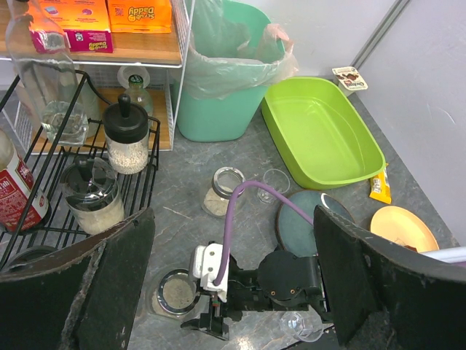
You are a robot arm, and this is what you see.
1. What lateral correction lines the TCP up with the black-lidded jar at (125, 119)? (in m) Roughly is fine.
Maybe 0.15 metres left.
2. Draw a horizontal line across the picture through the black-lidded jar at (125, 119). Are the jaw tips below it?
Yes.
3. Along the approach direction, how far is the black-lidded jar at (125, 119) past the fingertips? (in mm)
236 millimetres.
